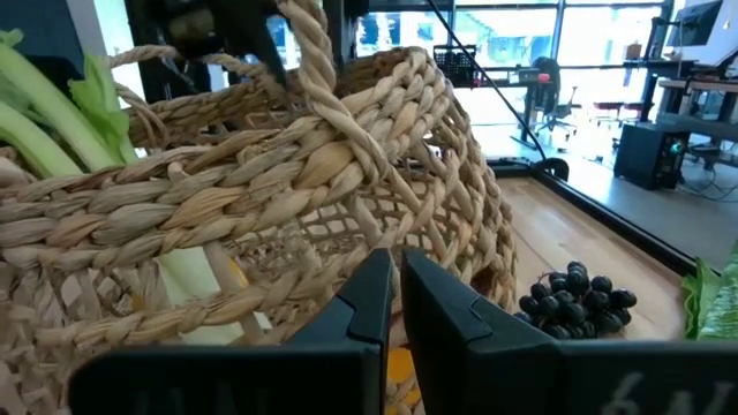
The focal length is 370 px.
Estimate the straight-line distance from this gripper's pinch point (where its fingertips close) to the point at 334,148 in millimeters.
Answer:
55

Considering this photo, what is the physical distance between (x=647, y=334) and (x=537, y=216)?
266mm

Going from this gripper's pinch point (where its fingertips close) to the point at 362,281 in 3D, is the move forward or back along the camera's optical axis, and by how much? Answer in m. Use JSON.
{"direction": "back", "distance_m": 0.027}

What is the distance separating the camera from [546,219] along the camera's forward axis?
54.9 cm

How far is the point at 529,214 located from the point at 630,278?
0.611ft

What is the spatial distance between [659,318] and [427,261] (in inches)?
13.90

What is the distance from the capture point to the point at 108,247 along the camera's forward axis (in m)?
0.13

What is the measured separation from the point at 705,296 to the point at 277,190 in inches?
16.00

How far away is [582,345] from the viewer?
1.42 inches

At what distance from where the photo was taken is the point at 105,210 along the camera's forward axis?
13.4 cm

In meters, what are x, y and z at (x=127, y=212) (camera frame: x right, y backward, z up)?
(-0.085, -0.131, -0.001)

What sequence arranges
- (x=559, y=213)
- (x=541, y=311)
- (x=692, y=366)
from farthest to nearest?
(x=559, y=213), (x=541, y=311), (x=692, y=366)

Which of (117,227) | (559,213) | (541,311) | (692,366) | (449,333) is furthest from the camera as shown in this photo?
(559,213)

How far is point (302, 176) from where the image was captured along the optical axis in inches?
5.32

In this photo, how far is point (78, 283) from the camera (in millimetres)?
134

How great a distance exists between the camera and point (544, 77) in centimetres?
356.5

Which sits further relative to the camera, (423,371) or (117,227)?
(117,227)

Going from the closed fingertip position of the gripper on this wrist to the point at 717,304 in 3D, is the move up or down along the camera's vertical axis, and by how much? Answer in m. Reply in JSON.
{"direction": "down", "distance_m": 0.067}

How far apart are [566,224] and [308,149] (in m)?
0.50

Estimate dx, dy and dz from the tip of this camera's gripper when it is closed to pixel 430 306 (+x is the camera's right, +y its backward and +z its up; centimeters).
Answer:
(0.2, 3.4, -0.1)

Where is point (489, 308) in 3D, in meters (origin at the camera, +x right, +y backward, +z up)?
(0.022, -0.070, -0.019)

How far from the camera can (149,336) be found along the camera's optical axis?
12.8 centimetres

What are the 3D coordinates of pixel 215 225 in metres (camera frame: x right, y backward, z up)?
(-0.053, -0.130, -0.006)

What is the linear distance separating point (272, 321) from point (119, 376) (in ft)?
0.35

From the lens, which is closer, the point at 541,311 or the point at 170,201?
the point at 170,201

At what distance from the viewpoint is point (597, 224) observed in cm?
53.2
